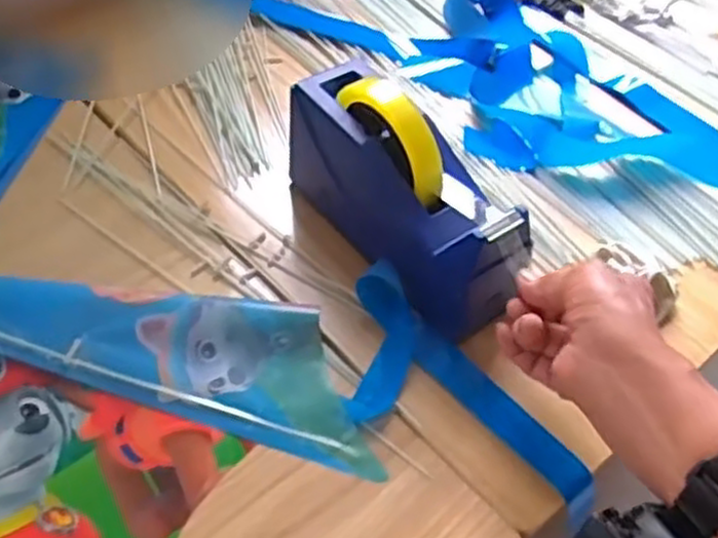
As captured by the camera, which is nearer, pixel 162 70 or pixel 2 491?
pixel 2 491

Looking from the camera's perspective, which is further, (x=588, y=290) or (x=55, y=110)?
(x=55, y=110)

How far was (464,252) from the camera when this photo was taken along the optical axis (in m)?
0.49

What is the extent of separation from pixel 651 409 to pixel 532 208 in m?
0.28

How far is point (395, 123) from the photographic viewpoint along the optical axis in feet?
1.71

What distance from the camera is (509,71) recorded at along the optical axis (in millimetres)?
721

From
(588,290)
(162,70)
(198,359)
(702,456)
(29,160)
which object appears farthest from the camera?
(162,70)

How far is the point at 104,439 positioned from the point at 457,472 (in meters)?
0.22

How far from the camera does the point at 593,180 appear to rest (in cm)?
65.2

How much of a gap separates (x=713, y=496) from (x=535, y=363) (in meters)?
0.16

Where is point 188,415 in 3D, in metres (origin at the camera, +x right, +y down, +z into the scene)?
(-0.108, 0.093, 0.507)

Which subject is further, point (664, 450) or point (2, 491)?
point (2, 491)

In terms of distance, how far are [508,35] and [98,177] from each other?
1.289 feet

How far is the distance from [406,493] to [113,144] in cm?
37.7

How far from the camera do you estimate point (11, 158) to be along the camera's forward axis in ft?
2.10

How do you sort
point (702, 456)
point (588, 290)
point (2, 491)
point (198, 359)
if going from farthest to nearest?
point (198, 359) → point (2, 491) → point (588, 290) → point (702, 456)

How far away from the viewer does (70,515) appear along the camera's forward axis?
0.47 m

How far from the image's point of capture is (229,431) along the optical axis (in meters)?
0.50

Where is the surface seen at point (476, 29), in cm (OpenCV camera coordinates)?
(11.2, -23.0, 75.1)

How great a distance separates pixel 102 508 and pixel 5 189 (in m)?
0.28

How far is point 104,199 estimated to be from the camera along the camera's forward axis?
62.3 centimetres

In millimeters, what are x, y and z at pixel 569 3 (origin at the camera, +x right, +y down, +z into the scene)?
(216, -272, 800)

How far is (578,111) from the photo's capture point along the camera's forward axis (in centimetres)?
69.4
